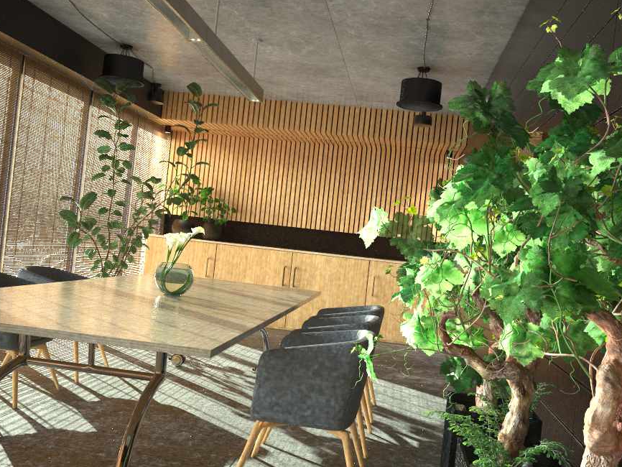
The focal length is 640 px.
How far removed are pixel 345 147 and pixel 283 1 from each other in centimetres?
513

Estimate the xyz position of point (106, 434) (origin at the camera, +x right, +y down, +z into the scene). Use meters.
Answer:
(-1.39, 1.37, 4.38)

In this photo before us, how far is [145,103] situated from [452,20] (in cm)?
521

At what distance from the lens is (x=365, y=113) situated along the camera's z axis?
955 centimetres

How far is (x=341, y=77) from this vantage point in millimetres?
7867

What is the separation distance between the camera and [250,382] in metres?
6.29

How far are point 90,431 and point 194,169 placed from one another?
701 cm

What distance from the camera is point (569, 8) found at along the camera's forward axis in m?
3.50

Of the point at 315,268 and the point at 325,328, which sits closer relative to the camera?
the point at 325,328

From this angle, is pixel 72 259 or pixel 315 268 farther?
pixel 315 268

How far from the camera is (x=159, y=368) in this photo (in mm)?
3622

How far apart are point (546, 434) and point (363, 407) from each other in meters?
2.08

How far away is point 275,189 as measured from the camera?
10755 millimetres

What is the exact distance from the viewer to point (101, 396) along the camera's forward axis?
5296 mm

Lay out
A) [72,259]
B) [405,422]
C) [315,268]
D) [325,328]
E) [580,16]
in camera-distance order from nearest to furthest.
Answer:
[580,16], [325,328], [405,422], [72,259], [315,268]

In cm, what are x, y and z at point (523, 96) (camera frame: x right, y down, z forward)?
(159, -102, 472)

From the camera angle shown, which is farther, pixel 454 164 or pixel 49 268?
pixel 454 164

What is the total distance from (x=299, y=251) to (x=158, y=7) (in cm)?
610

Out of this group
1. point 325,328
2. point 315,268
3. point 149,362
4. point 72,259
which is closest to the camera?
point 325,328

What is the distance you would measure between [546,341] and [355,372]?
233 cm

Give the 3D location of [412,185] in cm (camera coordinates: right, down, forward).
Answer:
(167, -79, 1043)

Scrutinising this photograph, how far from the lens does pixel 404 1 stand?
5243 millimetres

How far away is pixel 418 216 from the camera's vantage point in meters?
1.17
